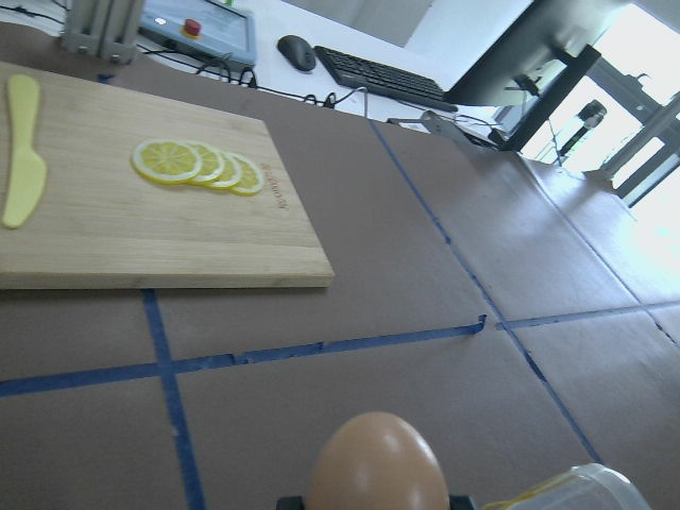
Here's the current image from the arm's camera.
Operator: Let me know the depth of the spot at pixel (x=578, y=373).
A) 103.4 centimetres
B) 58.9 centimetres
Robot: B
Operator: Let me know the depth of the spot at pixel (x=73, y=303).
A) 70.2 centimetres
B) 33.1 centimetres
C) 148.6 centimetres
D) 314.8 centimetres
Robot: B
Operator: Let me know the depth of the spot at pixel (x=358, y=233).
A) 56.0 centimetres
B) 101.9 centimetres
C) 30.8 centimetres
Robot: A
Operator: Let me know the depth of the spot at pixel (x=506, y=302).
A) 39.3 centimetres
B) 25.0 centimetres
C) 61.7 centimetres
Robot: C
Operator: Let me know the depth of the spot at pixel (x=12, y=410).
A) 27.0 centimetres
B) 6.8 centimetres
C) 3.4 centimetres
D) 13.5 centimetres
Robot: A
